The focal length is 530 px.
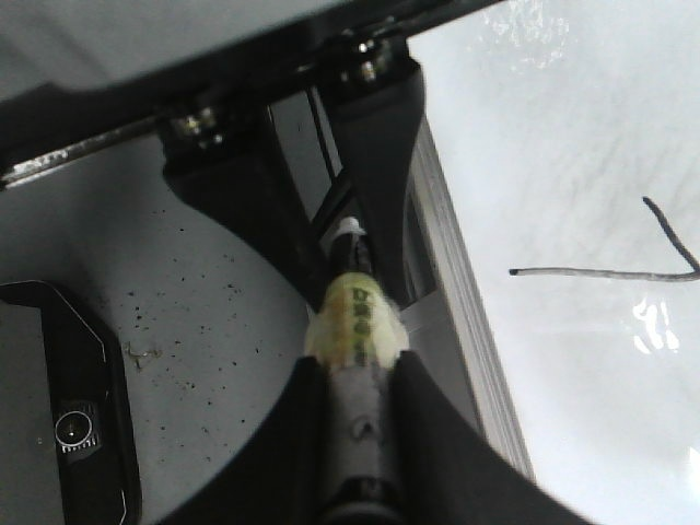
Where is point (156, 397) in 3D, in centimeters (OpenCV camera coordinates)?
(-35.9, 26.6, 98.1)

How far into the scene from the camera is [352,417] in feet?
0.31

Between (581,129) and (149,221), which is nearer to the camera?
(581,129)

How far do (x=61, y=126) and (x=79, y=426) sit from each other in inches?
30.61

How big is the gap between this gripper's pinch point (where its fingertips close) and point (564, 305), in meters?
0.17

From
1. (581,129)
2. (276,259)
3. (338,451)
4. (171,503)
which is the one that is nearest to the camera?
(338,451)

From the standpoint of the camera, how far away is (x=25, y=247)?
3.310 feet

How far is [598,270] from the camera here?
254 millimetres

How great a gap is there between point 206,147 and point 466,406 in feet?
0.81

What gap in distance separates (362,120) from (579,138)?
188 millimetres

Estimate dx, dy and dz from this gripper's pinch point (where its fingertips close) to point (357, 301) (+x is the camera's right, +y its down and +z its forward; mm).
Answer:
(0, -20, 14)

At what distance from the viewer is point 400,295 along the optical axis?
15.8 cm

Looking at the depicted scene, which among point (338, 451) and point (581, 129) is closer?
point (338, 451)

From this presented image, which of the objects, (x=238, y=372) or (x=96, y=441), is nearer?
(x=96, y=441)

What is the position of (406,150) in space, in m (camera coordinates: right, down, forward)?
(0.012, -0.024, 0.125)

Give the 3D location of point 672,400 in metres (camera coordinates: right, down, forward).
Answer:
(0.136, 0.064, 0.232)

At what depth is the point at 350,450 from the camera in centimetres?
8.8

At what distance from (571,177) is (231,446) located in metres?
0.89

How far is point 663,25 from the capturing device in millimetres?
251

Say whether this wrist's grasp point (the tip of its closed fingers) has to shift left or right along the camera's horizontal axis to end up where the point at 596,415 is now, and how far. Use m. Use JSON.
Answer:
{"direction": "right", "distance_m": 0.110}

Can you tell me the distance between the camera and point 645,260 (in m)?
0.24

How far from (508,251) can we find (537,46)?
4.26 inches

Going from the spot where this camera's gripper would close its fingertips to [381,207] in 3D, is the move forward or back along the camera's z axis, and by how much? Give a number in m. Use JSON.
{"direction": "forward", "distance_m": 0.019}

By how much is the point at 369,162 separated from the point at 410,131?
0.039 ft

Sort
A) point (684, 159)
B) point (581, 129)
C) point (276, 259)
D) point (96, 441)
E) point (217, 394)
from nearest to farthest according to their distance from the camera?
point (276, 259) < point (684, 159) < point (581, 129) < point (96, 441) < point (217, 394)

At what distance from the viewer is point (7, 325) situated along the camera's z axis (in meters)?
0.68

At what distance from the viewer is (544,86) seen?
0.914 ft
